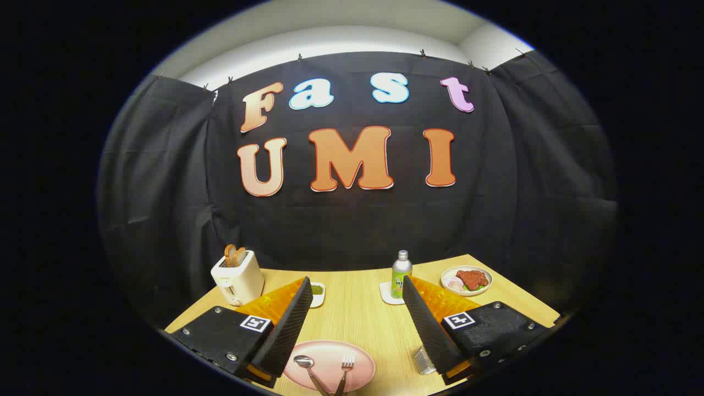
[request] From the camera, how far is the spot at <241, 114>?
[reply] 27.9 inches from the camera.
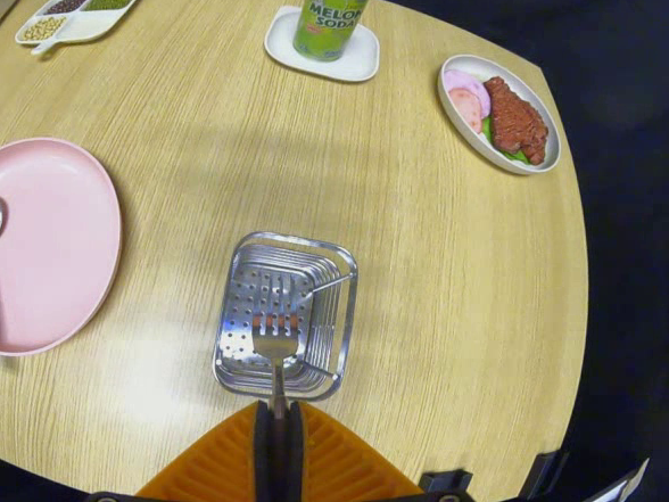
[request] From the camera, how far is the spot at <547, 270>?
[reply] 15.4 inches from the camera.
